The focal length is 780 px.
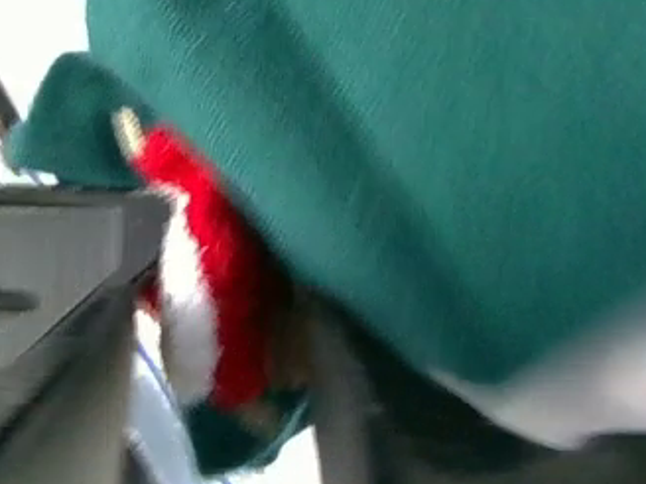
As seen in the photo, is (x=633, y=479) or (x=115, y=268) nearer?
(x=633, y=479)

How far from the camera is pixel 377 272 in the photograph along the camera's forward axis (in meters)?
0.121

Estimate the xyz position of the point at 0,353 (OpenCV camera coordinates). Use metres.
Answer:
(-0.065, 0.022, 0.151)

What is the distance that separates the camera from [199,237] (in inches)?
5.38

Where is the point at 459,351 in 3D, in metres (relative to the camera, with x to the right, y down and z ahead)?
(0.020, 0.016, 0.120)

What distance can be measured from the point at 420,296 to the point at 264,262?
31 mm

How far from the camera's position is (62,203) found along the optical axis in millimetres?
152

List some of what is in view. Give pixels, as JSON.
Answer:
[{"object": "teal fabric", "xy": [489, 30]}]

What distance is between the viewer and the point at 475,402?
0.125 metres

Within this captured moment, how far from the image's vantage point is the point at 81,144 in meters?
0.155

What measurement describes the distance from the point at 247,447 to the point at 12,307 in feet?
0.180

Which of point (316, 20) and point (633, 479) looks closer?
point (633, 479)

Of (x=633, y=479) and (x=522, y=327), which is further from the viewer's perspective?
(x=522, y=327)

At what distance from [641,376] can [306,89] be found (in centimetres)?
5.9

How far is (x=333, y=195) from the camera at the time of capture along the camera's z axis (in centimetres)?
11.9

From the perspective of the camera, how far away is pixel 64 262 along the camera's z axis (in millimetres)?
151

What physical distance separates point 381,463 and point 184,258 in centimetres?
7.8

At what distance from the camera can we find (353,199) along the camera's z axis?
0.118 meters
